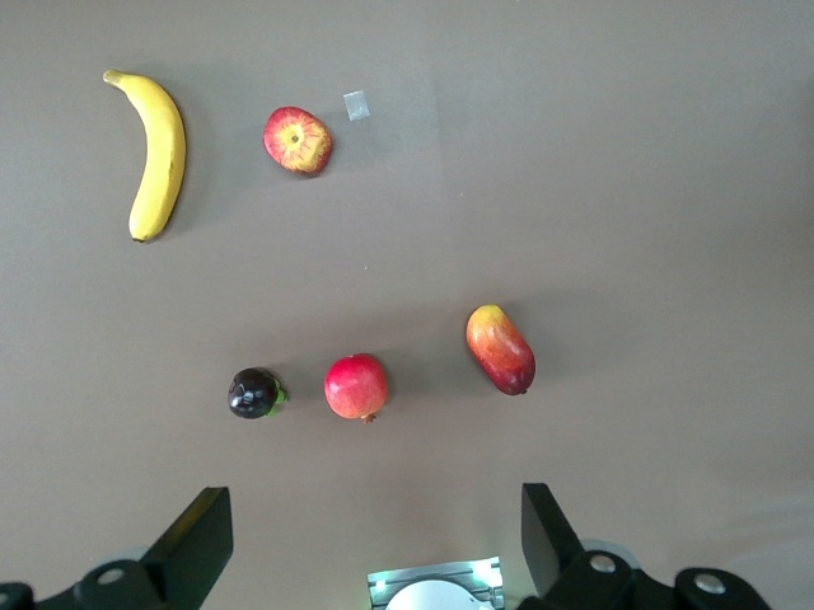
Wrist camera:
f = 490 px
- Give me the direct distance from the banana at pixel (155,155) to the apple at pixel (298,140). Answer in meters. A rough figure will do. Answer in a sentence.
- It's about 0.17 m.
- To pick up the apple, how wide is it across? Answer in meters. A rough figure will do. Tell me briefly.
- 0.07 m, roughly.
